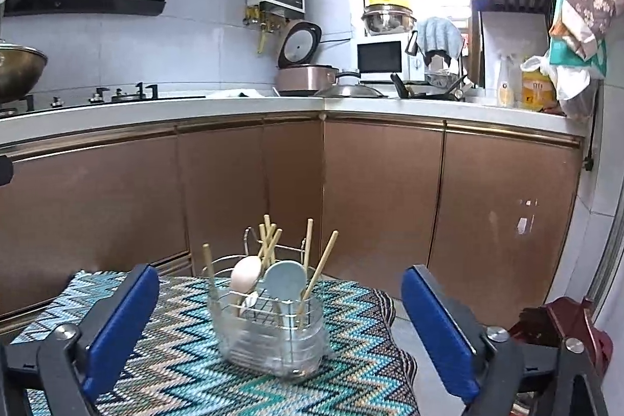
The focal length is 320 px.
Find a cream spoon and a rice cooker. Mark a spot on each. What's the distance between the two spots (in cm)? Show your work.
Cream spoon: at (246, 274), depth ~ 34.9 cm
Rice cooker: at (303, 70), depth ~ 147.2 cm
Gap across the image ~ 65.4 cm
Depth gap = 147.2 - 34.9 = 112.3 cm
Distance = sqrt(gap across the image**2 + depth gap**2) = sqrt(65.4**2 + 112.3**2) = 130.0 cm
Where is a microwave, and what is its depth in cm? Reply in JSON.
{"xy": [380, 58], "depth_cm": 144.8}
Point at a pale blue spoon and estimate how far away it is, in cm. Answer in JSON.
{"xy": [285, 281], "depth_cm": 34.5}
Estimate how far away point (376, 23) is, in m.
1.43
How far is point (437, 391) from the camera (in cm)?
69.5
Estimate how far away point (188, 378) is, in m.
0.33
